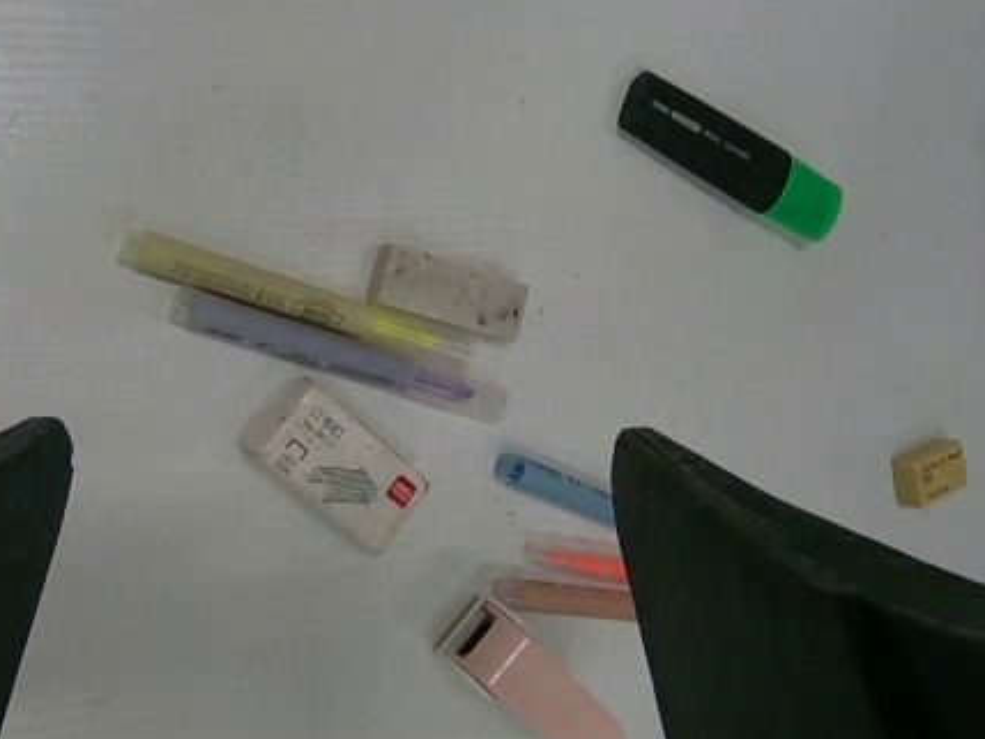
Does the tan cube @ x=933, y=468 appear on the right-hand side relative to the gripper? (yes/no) Yes
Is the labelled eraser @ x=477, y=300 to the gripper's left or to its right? Right
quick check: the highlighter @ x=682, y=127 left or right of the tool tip Right
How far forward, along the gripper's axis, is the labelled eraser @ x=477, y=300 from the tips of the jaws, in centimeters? 12.0 centimeters
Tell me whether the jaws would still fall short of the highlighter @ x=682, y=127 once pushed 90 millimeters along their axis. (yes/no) Yes
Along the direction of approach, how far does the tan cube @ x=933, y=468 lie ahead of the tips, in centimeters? 12.8 centimeters
